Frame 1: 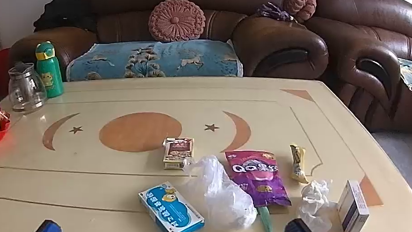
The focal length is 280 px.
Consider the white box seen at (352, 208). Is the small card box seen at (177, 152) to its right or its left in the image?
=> left
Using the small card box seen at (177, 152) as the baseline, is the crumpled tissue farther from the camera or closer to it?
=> closer
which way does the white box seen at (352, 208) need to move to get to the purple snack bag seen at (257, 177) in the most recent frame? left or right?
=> left
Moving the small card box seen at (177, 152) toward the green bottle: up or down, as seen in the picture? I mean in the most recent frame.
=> up
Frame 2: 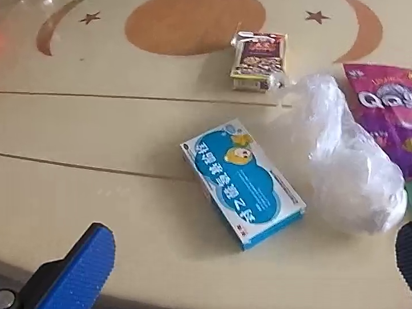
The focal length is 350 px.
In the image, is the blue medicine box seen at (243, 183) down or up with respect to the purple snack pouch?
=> down
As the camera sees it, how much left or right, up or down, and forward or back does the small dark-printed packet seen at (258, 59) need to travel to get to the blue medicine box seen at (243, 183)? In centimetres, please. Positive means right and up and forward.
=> (-1.5, -12.3, -10.8)
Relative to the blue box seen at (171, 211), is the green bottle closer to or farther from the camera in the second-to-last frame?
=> farther
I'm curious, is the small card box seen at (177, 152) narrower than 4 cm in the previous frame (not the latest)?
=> nope
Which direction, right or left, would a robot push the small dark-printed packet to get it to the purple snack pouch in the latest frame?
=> right
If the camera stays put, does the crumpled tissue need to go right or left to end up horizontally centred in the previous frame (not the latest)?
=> left
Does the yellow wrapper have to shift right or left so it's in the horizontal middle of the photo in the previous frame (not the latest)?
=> left
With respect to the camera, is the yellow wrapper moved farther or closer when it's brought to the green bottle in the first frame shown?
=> farther
